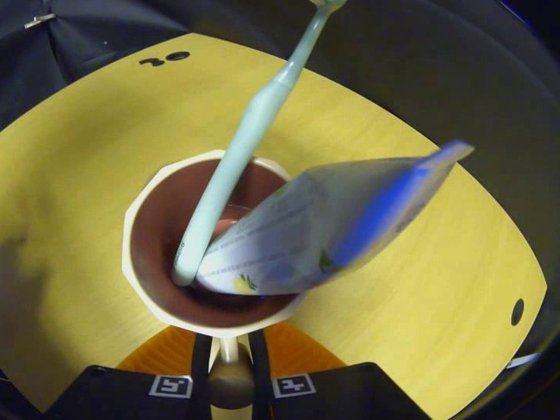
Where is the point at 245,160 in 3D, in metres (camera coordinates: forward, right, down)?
(0.093, -0.013, -0.021)

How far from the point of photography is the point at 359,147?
0.306m

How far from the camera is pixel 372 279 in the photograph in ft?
0.737

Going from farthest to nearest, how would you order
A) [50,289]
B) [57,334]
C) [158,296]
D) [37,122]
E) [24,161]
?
[37,122], [24,161], [50,289], [57,334], [158,296]

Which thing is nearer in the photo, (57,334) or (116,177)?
(57,334)

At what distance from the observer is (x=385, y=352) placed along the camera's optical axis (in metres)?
0.188

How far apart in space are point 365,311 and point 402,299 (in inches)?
1.77

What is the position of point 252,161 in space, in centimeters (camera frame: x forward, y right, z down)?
(10.2, -1.1, -2.3)

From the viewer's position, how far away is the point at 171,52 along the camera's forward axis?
0.428 meters

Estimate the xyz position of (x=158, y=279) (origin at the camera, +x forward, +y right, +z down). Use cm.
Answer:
(9.0, -4.8, 3.3)

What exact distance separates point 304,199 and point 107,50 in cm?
94.7

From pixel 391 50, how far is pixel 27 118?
73.2cm

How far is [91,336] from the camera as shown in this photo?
15.9 centimetres

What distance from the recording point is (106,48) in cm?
51.6

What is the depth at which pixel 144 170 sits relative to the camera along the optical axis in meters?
0.260

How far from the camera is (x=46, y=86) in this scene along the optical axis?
0.474 m

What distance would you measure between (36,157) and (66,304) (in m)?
0.294

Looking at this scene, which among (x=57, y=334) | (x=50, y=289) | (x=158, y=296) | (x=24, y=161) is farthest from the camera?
(x=24, y=161)

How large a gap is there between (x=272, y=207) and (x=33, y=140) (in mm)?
508

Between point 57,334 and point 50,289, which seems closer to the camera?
point 57,334

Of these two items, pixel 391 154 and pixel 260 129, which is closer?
pixel 260 129

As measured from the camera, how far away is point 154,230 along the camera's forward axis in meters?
0.099

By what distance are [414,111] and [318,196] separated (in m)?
0.360
